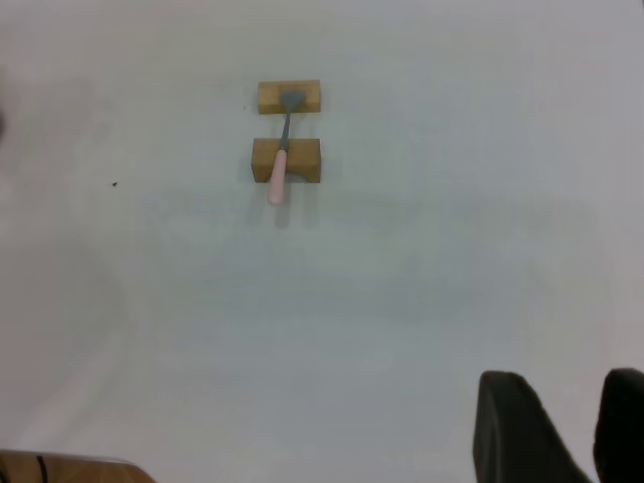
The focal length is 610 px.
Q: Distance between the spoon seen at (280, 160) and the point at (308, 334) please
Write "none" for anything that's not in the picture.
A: 15.5 centimetres
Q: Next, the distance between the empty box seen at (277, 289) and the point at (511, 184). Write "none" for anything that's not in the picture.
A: none
